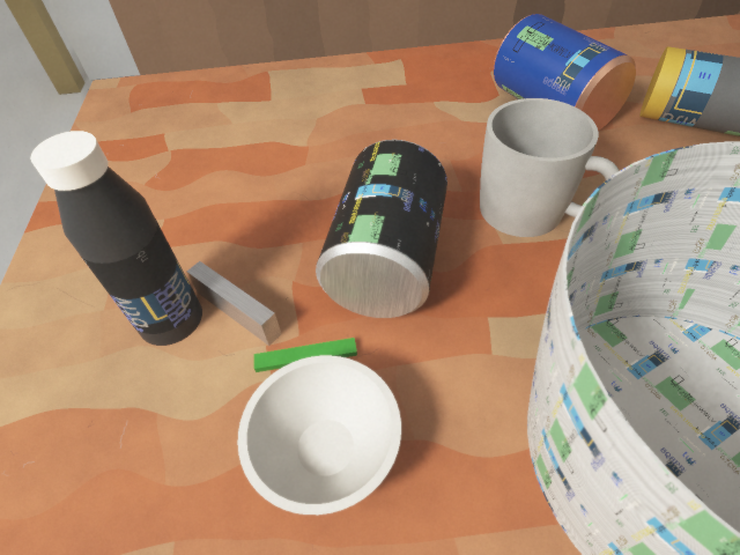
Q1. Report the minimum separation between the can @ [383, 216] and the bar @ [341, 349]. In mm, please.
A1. 19 mm

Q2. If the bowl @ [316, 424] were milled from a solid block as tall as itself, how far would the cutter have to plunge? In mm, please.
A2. 29 mm

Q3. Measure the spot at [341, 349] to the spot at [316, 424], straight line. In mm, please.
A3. 52 mm

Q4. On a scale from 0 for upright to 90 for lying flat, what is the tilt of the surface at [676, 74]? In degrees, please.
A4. 45 degrees

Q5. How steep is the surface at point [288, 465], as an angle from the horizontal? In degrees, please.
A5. 45 degrees

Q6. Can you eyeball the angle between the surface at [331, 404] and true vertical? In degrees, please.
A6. 45 degrees

